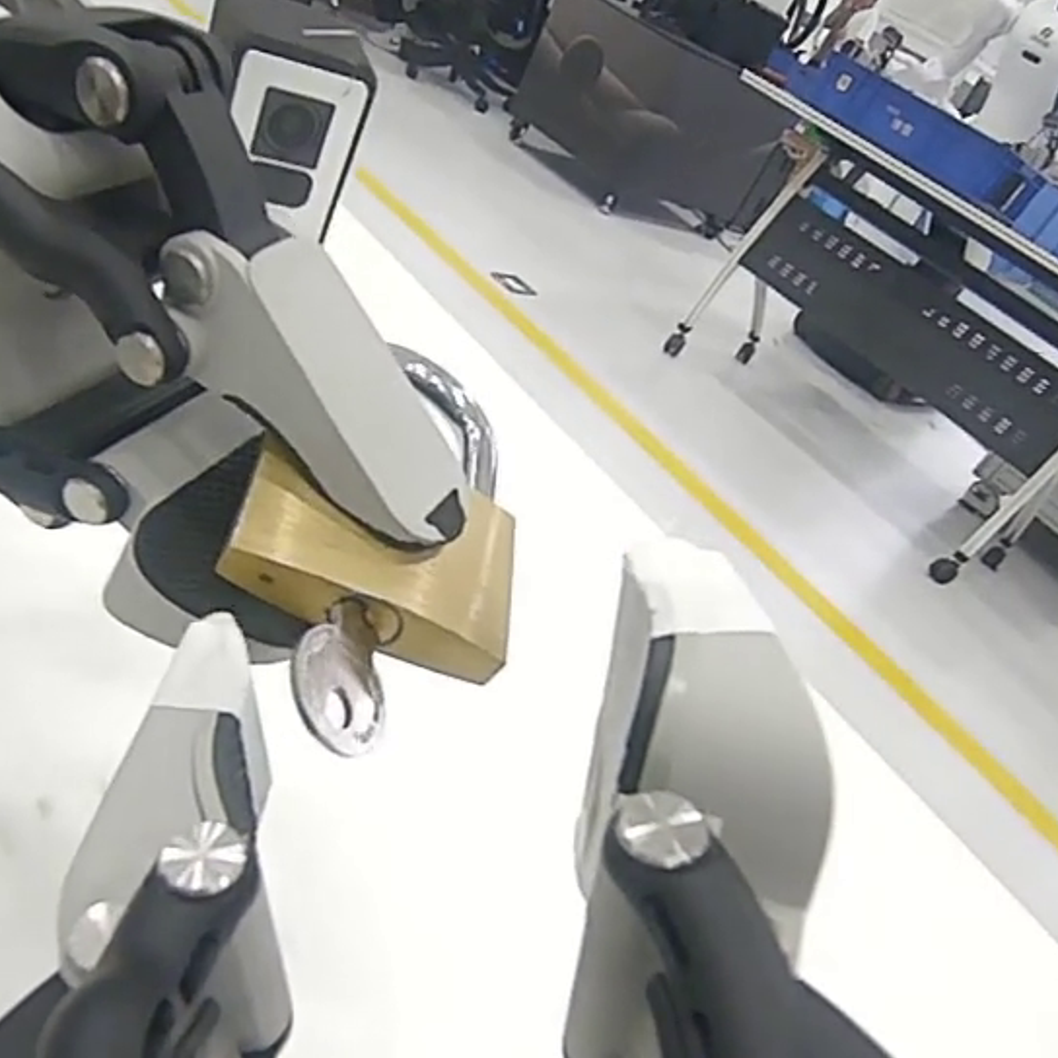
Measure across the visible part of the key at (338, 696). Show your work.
Real size: about 1.9 cm
Opposite edges: (325, 622), (349, 758)
Apparent size = sqrt((349 - 325)^2 + (758 - 622)^2) = 138 px
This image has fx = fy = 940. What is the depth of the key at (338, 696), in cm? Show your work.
Depth = focal length * real size / apparent size = 940 * 1.9 / 138 = 12.9 cm
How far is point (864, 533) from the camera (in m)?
2.503
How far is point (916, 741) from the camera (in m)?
1.848
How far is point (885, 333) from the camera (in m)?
2.593
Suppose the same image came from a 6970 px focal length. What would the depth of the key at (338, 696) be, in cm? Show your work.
Depth = focal length * real size / apparent size = 6970 * 1.9 / 138 = 96.0 cm
